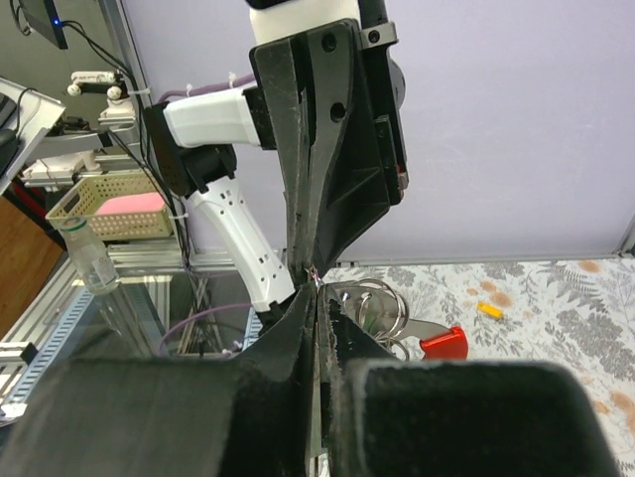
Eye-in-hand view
- Looking at this photo, what's the depth of the spot at pixel (x=112, y=178)?
- 109.4 centimetres
- The spot at pixel (x=254, y=228) or the spot at pixel (x=140, y=210), which one's closer?
- the spot at pixel (x=254, y=228)
- If you measured straight from the spot at pixel (x=27, y=274) to the spot at pixel (x=112, y=178) with a ruler, what would you get?
- 140.8 centimetres
- depth from camera for the spot at pixel (x=27, y=274)
- 204.7 centimetres
- nearer the camera? the spot at pixel (x=524, y=237) or the spot at pixel (x=422, y=315)
- the spot at pixel (x=422, y=315)
- i need the depth for the spot at pixel (x=114, y=281)
- 81.0 centimetres
- Please compute the straight-line distance between the spot at pixel (x=114, y=281) and the spot at pixel (x=422, y=315).
- 63.1 centimetres
